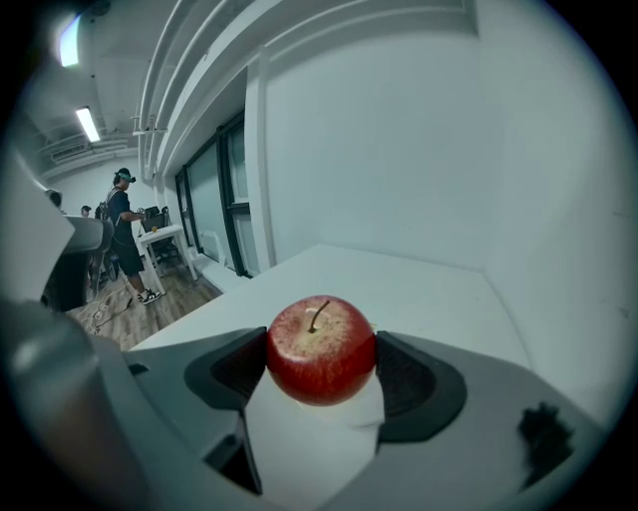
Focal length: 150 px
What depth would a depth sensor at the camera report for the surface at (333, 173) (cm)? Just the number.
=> 50.0
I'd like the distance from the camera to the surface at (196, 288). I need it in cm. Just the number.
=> 152.4
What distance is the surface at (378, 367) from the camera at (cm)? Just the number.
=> 7.5
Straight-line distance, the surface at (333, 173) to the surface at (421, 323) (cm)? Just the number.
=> 51.3
